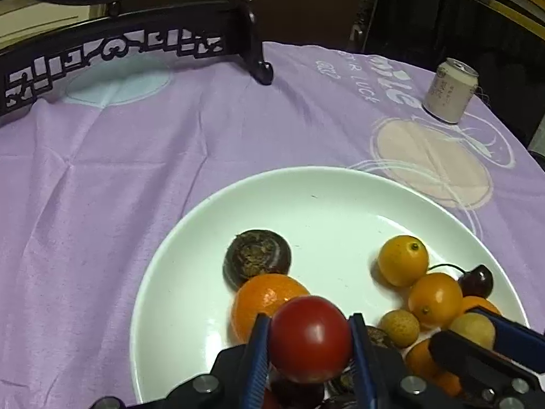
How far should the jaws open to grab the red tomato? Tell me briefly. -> Something like 2.7 centimeters.
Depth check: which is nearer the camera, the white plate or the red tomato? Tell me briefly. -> The red tomato is closer.
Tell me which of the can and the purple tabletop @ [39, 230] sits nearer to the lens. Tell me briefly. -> Looks like the purple tabletop.
